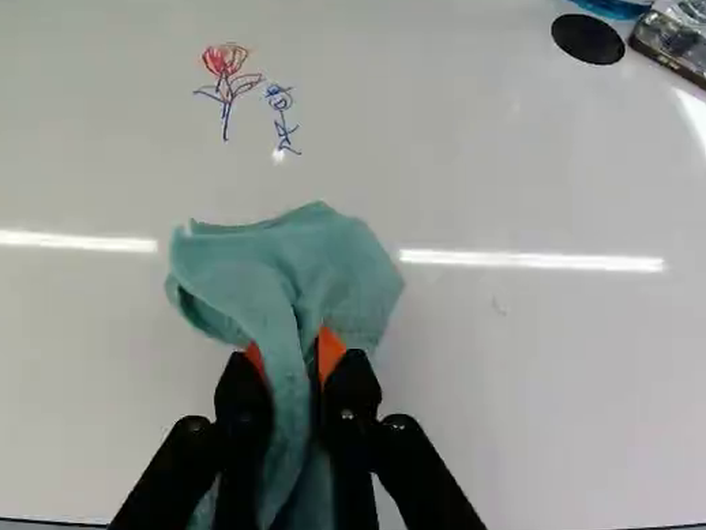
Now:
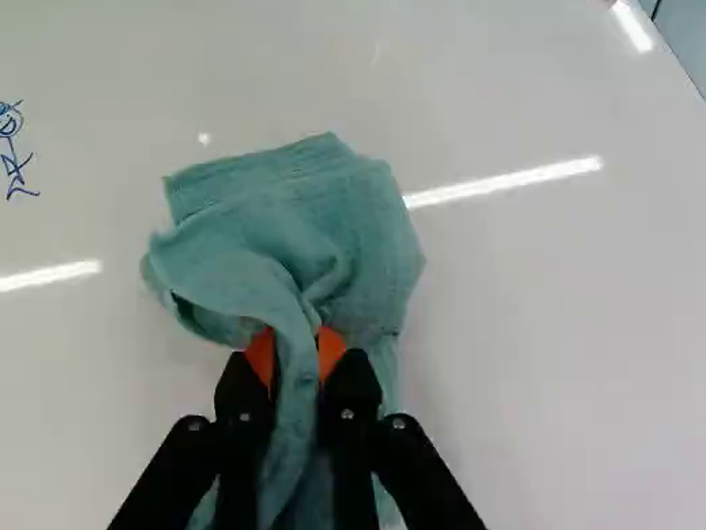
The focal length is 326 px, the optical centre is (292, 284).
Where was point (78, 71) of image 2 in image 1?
[334, 76]
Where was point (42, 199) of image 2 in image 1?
[303, 158]
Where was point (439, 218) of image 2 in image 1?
[601, 238]
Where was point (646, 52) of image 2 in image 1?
out of view
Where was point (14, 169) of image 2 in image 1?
[283, 133]
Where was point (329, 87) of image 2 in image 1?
[522, 128]
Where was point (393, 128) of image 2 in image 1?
[570, 167]
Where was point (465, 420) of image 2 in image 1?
[610, 385]
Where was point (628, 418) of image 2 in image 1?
out of view
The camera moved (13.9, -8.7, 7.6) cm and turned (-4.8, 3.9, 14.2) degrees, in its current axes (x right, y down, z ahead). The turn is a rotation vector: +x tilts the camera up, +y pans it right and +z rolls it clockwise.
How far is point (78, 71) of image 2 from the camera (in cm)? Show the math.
In image 1: (334, 76)
Lens distortion: small
Corrected for the turn = (334, 76) rotated by (4.8, -3.9, -14.2) degrees = (255, 34)
Shift in x = 255 - 78 = 177 px
Pixels from centre = 255 - 292 = -37 px
Depth = (focal length * move right - pixels from centre * move ahead) / shift = (326 * 13.9 - (-37) * 7.6) / 177 = (4531.4 - (-281.2)) / 177 = 4812.6 / 177 = 27.2 cm
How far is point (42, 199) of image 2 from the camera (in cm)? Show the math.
In image 1: (303, 158)
Lens distortion: small
Corrected for the turn = (303, 158) rotated by (4.8, -3.9, -14.2) degrees = (245, 129)
Shift in x = 245 - 42 = 203 px
Pixels from centre = 245 - 292 = -47 px
Depth = (focal length * move right - pixels from centre * move ahead) / shift = (326 * 13.9 - (-47) * 7.6) / 203 = (4531.4 - (-357.2)) / 203 = 4888.6 / 203 = 24.1 cm
